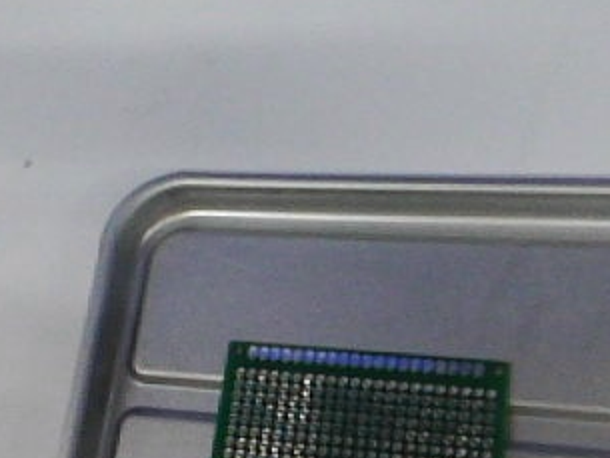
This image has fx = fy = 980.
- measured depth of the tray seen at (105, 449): 20.8 cm
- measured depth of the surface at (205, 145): 23.3 cm
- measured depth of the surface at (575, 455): 18.8 cm
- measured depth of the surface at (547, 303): 20.0 cm
